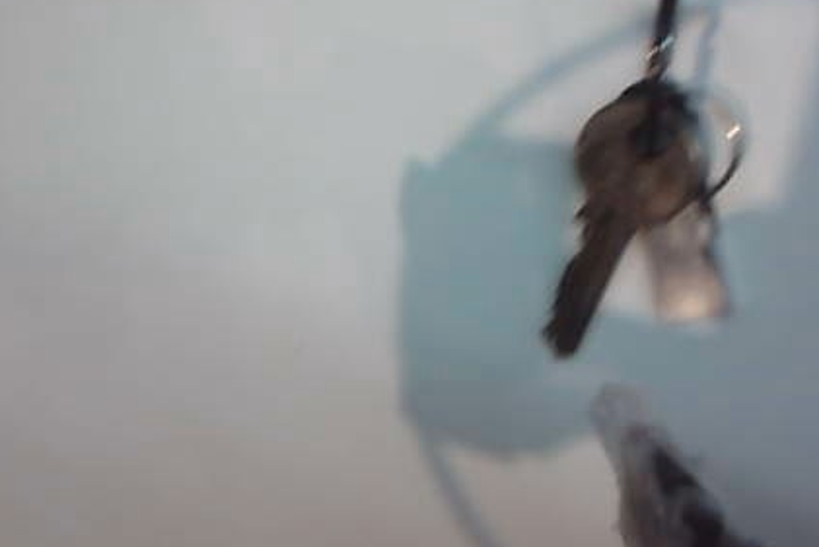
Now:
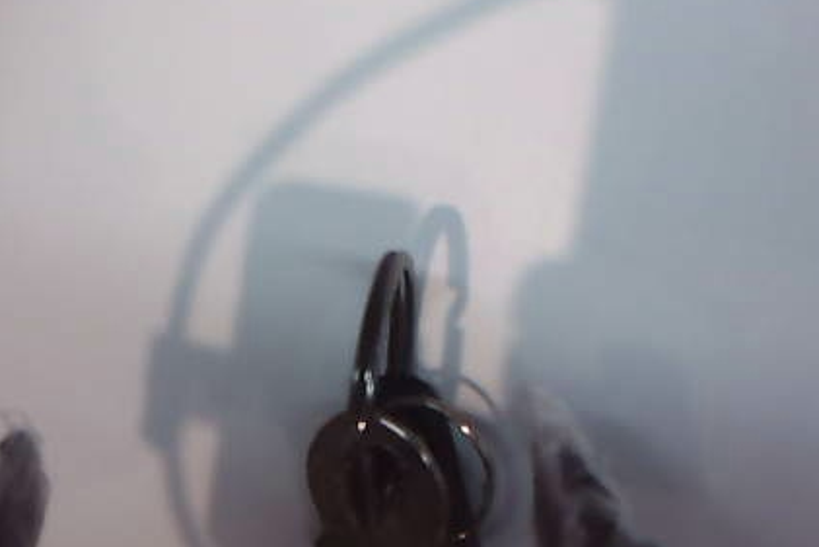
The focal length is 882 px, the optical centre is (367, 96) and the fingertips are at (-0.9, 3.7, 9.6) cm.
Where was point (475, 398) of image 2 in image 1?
[723, 97]
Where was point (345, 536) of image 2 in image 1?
[612, 194]
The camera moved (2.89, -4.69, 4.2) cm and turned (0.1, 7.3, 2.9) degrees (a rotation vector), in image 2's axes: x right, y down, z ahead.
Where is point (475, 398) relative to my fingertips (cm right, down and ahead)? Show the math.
Match in image 1: (723, 97)
Lens distortion: small
Corrected for the turn = (723, 97) rotated by (-0.1, -7.3, -2.9) degrees = (598, 84)
Parallax in y = 84 - 398 = -314 px
Pixels from centre = 84 - 96 = -12 px
Depth = (focal length · move down - pixels from centre · move ahead) / parallax = (882 · (-4.69) - (-12) · 4.2) / (-314) = (-4136.58 - (-50.4)) / (-314) = -4086.18 / (-314) = 13.0 cm
Right of the camera = (x - centre x) · depth / focal length = (475 - 367) · 13.0 / 882 = 1.6 cm
Down from the camera = (y - centre y) · depth / focal length = (398 - 96) · 13.0 / 882 = 4.5 cm
Offset = (right, down, depth) - fingertips = (1.6, 4.5, 13.0) - (-0.9, 3.7, 9.6) = (2.5, 0.8, 3.4) cm
Is that point where the fingertips would close? no
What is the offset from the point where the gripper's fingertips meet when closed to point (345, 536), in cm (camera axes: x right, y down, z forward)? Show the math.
Match in image 1: (612, 194)
Lens distortion: small
Corrected for the turn = (612, 194) rotated by (-0.1, -7.3, -2.9) degrees = (499, 184)
Parallax in y = 184 - 536 = -352 px
Pixels from centre = 184 - 96 = 88 px
Depth = (focal length · move down - pixels from centre · move ahead) / parallax = (882 · (-4.69) - 88 · 4.2) / (-352) = (-4136.58 - 369.6) / (-352) = -4506.18 / (-352) = 12.8 cm
Right of the camera = (x - centre x) · depth / focal length = (345 - 367) · 12.8 / 882 = -0.3 cm
Down from the camera = (y - centre y) · depth / focal length = (536 - 96) · 12.8 / 882 = 6.4 cm
Offset = (right, down, depth) - fingertips = (-0.3, 6.4, 12.8) - (-0.9, 3.7, 9.6) = (0.6, 2.7, 3.2) cm
Is that point where the fingertips would close? no
